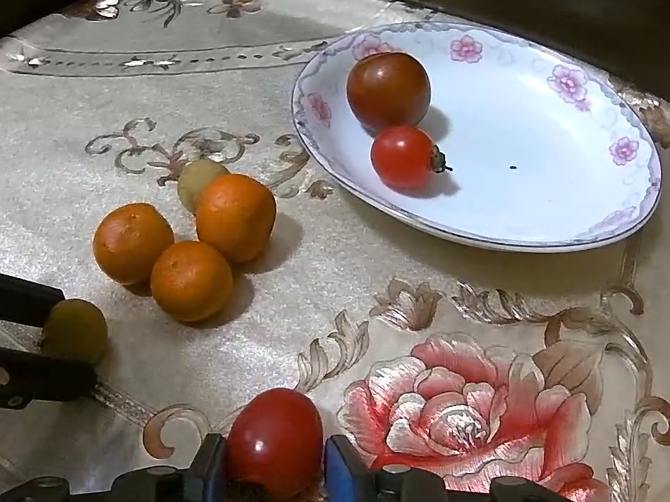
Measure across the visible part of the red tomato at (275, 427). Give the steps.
Real size ≈ 3.0 cm
Opposite edges: (270, 499), (279, 388)
Apparent size = sqrt((279 - 270)^2 + (499 - 388)^2) = 111 px
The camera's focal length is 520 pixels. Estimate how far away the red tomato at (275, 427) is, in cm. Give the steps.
Depth = focal length * real size / apparent size = 520 * 3.0 / 111 = 14.1 cm
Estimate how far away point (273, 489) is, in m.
0.131
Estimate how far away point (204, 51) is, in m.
0.309
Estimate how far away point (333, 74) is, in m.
0.245
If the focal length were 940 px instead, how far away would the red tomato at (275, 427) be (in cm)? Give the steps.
Depth = focal length * real size / apparent size = 940 * 3.0 / 111 = 25.4 cm
